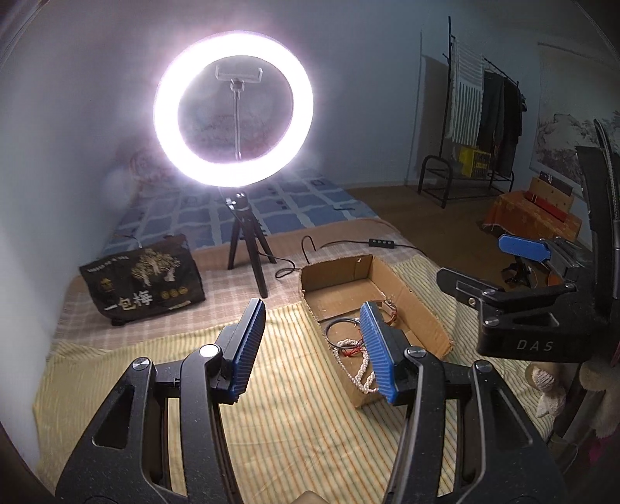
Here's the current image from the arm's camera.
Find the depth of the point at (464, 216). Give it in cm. 164.1 centimetres
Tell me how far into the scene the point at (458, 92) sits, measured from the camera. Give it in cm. 136.3 centimetres
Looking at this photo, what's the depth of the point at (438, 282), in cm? 14.7 centimetres
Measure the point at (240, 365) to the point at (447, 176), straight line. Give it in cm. 203.8 centimetres
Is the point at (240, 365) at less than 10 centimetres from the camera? yes
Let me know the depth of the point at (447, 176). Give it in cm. 165.5 centimetres
